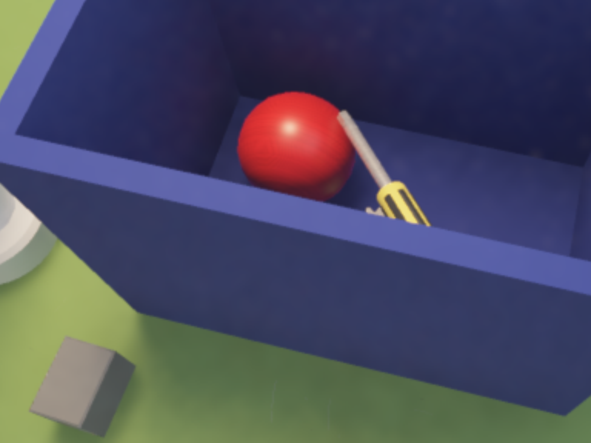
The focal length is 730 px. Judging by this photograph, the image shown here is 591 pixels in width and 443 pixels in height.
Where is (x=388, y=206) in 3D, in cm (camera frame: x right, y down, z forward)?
(5.5, -0.9, 42.5)

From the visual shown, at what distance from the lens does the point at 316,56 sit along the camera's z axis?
1.673ft

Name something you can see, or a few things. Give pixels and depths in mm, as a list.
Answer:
- screwdriver (390, 193): 427 mm
- block (83, 386): 467 mm

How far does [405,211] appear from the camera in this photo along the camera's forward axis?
1.363 feet

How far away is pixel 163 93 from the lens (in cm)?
46.1

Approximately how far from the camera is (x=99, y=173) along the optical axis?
319 mm

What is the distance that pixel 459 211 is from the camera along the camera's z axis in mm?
527

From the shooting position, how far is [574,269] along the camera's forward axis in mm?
275

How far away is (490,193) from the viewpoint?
53.0cm

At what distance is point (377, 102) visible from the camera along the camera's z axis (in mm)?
537
